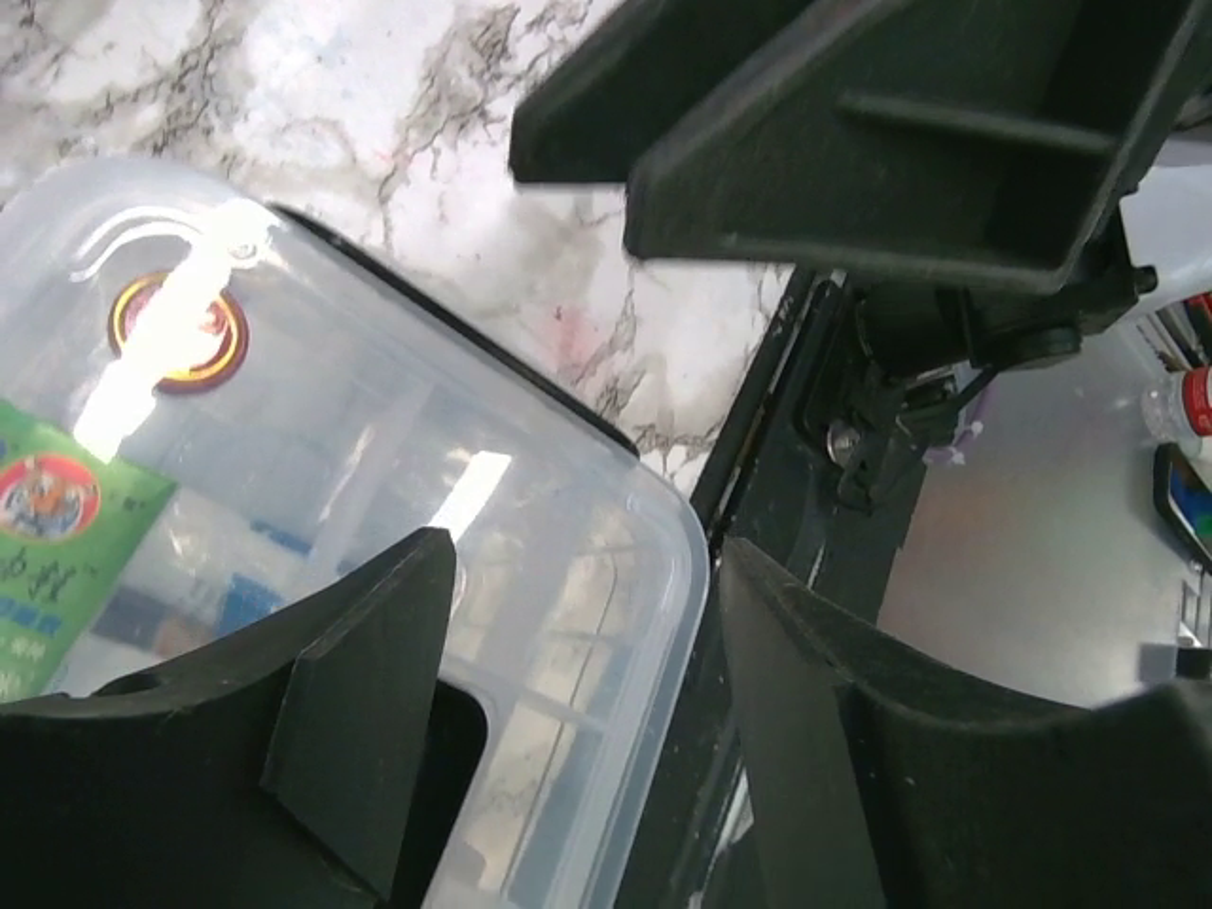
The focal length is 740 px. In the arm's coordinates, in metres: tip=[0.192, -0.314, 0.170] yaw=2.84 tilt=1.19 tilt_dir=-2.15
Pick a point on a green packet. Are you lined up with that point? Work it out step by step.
Green packet: pixel (78, 512)
Going straight down, the gripper lands at: (519, 567)
Offset right in the image ≈ -0.085 m
Offset up in the image ≈ 0.006 m
Image right, in the arm's axes = (cos(yaw), sin(yaw)) = (cos(2.84), sin(2.84)) = (-0.955, 0.297)
Image up, in the arm's axes = (-sin(yaw), cos(yaw)) = (-0.297, -0.955)
Move = offset right × image right + offset up × image up = -0.085 × (-0.955, 0.297) + 0.006 × (-0.297, -0.955) = (0.079, -0.031) m
Goal = tip + move = (0.192, -0.314) + (0.079, -0.031) = (0.271, -0.345) m
Length of the move = √(0.079² + (-0.031)²) = 0.085 m
Lined up (within 0.02 m)? 0.085 ≥ 0.02, so no
